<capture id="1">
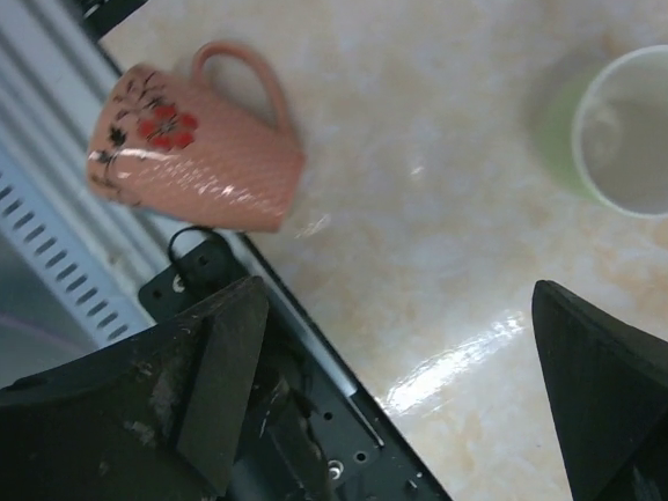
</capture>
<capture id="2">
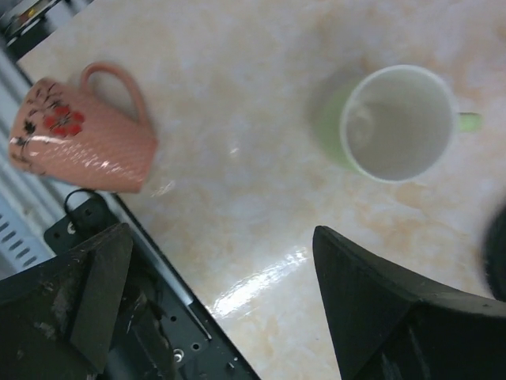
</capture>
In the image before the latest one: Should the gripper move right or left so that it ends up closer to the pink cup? left
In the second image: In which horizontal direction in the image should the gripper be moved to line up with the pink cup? left
